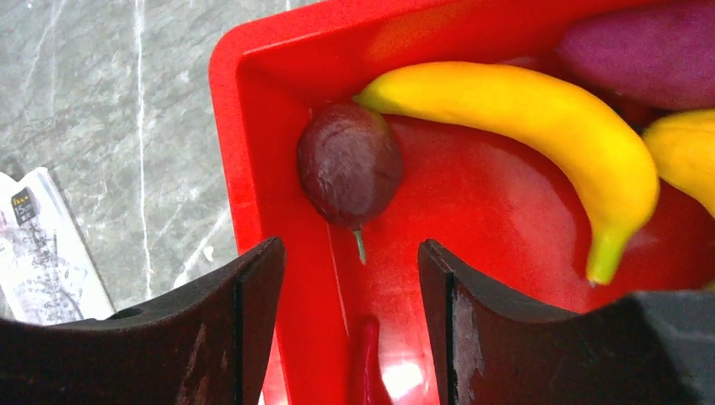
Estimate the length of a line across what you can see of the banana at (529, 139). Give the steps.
Actual size ~ 12.8 cm
Opposite edges: (428, 62), (642, 226)
Size in the image = sqrt((642 - 428)**2 + (226 - 62)**2) = 270 px
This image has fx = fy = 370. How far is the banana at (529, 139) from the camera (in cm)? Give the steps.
Depth = focal length * actual size / size in the image = 370 * 12.8 / 270 = 17.5 cm
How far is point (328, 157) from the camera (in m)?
0.17
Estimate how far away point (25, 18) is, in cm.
26.9
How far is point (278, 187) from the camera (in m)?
0.17
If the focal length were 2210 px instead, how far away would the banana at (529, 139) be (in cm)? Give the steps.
Depth = focal length * actual size / size in the image = 2210 * 12.8 / 270 = 104.8 cm
